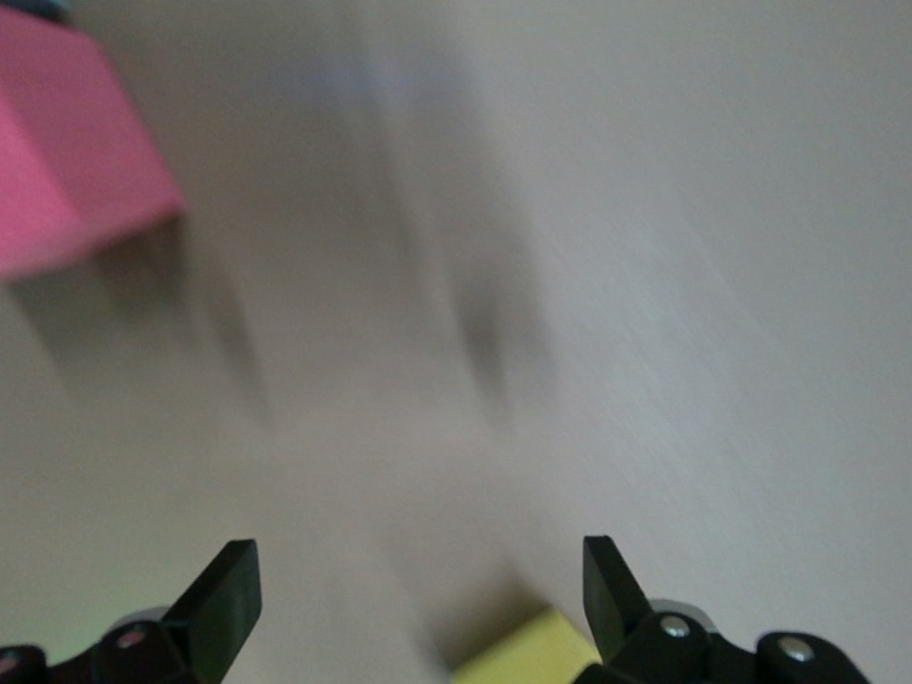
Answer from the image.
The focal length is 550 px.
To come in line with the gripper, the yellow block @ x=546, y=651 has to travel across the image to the left.
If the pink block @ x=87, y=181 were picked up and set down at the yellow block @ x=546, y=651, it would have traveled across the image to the right.
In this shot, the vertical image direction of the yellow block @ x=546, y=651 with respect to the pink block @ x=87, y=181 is down.
